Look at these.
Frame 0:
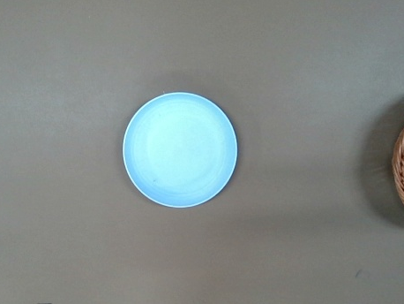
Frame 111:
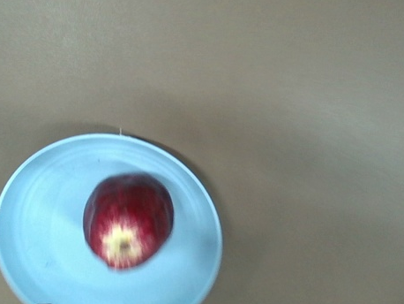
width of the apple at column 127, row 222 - 7.7 centimetres
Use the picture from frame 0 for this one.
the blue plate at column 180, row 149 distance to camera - 61.5 centimetres
